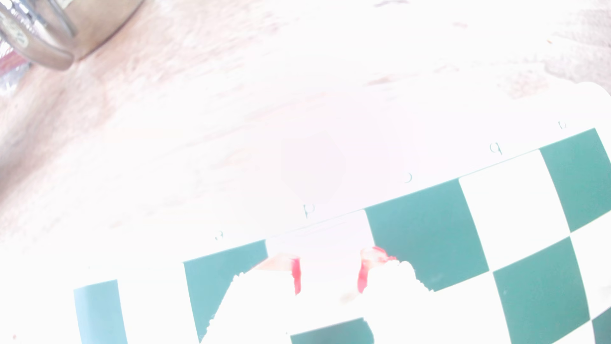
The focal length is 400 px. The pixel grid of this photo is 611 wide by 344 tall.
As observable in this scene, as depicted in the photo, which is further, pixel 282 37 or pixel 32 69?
pixel 32 69

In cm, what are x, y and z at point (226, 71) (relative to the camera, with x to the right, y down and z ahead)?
(-4.6, -5.3, 18.1)

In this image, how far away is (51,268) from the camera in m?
0.17

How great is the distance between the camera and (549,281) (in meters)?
0.12

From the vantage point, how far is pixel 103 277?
156mm

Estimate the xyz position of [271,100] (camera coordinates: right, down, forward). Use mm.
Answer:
(-22, -35, 169)

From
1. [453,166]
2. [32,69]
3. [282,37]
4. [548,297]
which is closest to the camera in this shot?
[548,297]

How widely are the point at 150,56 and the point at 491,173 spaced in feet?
0.62

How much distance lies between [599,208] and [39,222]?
295mm

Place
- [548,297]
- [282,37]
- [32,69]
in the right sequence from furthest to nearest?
[32,69] > [282,37] > [548,297]

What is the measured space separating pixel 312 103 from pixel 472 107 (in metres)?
0.07

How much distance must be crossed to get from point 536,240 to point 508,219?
0.048 feet

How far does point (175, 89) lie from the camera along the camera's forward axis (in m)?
0.18

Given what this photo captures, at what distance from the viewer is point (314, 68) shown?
6.71 inches

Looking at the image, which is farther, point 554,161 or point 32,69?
point 32,69

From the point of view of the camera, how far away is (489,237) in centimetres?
13.1

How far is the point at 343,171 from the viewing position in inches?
5.94

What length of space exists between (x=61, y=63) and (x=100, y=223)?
11.6 centimetres

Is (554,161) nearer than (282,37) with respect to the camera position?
Yes

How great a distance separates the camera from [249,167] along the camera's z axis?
0.16 meters

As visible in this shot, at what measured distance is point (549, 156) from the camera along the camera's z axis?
0.14 meters

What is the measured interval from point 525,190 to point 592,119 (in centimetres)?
5.6

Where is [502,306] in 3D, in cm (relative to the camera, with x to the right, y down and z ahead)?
(6.5, 4.6, 12.0)
